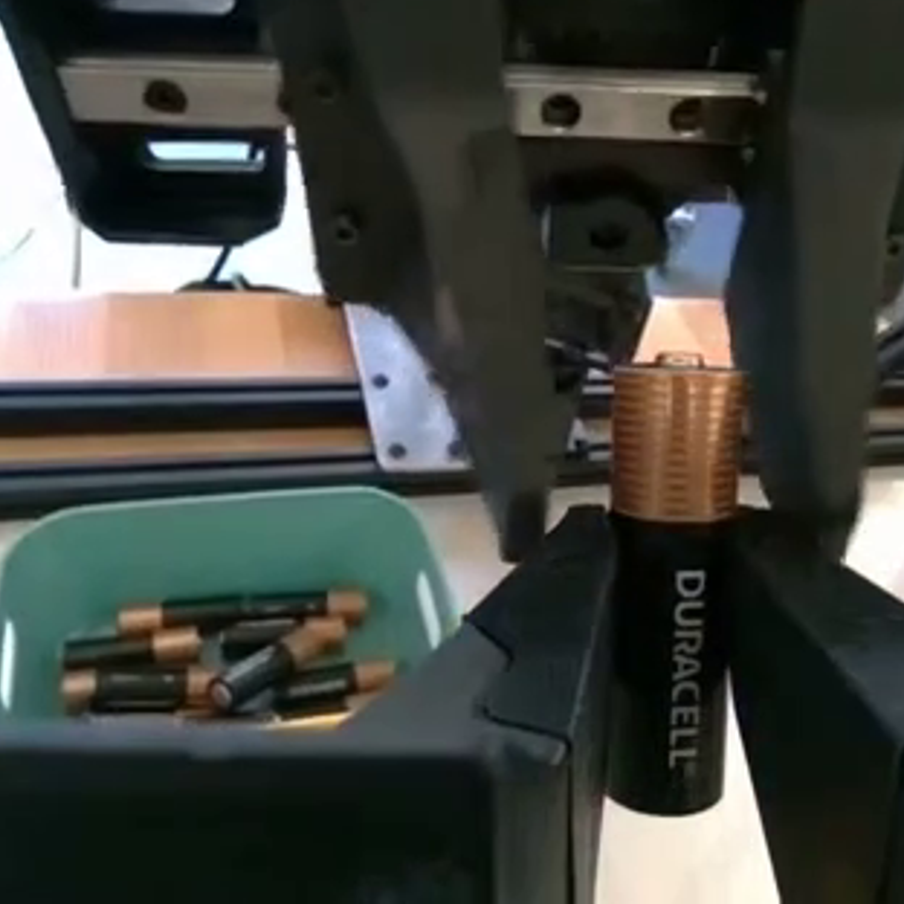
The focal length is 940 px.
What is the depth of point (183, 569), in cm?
37.7
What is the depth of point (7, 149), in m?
2.129
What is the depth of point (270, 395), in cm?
48.6
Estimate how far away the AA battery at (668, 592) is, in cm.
10.0
